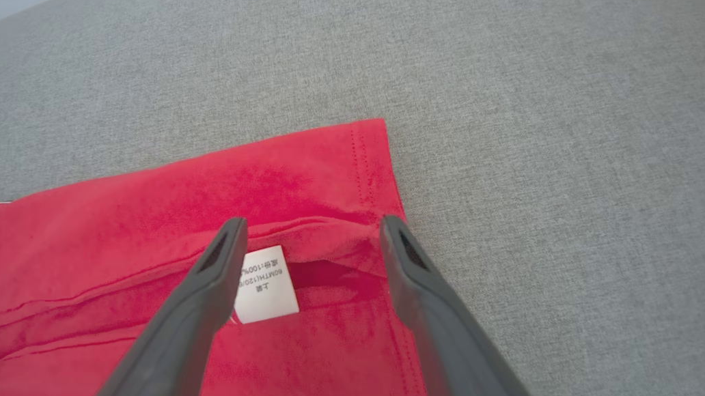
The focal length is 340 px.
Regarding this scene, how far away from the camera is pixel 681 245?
155 millimetres

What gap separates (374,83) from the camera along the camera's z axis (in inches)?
7.79

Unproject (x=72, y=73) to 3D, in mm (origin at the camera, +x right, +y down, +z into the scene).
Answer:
(-206, -93, 230)

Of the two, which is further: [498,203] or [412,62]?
[412,62]

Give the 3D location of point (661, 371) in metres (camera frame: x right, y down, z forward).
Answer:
(0.129, 0.072, 0.140)

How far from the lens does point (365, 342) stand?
14.5 cm

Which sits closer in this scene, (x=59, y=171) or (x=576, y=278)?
(x=576, y=278)

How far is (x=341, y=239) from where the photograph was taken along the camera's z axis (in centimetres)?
14.7

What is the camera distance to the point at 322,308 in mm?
150

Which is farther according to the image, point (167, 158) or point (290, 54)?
point (290, 54)

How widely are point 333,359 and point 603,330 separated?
117 millimetres

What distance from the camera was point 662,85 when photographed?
7.35 inches

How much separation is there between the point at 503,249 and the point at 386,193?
0.194 feet

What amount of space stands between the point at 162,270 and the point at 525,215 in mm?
175

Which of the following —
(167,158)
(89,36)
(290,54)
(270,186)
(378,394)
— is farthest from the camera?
(89,36)

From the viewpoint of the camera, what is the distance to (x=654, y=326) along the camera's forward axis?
14.5 cm

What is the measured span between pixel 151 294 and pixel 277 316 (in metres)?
0.066

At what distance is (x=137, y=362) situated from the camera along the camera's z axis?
2.27 inches

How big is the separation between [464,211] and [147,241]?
0.157 metres

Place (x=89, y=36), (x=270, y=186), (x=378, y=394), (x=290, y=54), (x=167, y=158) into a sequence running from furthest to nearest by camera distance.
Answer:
(x=89, y=36) → (x=290, y=54) → (x=167, y=158) → (x=270, y=186) → (x=378, y=394)

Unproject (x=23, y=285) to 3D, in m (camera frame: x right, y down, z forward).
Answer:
(-0.172, 0.045, 0.155)

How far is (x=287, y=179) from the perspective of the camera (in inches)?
6.30
